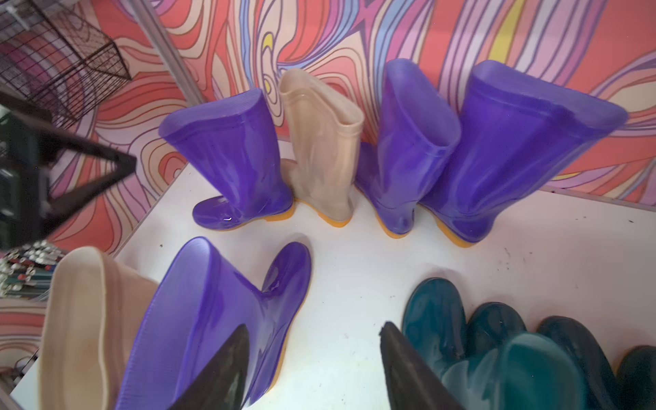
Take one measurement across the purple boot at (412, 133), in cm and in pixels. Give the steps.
True span ~ 26.0 cm
Edges: (383, 228), (429, 80)
Span in pixels = sqrt((429 - 383)**2 + (228 - 80)**2) = 155 px
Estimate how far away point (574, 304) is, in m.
0.38
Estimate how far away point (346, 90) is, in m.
0.53
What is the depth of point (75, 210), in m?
0.16
